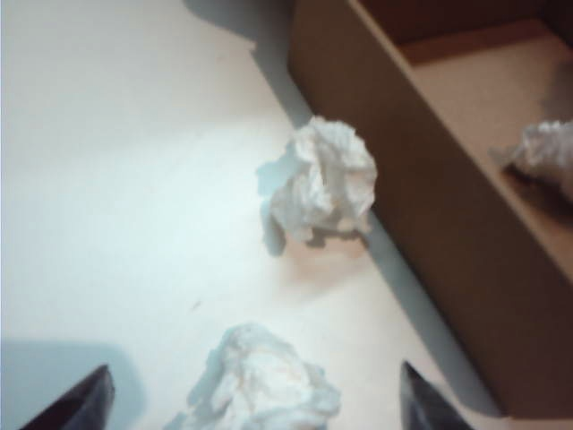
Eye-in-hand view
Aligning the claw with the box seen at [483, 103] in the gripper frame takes 11.2 centimetres to the right and 2.4 centimetres up.
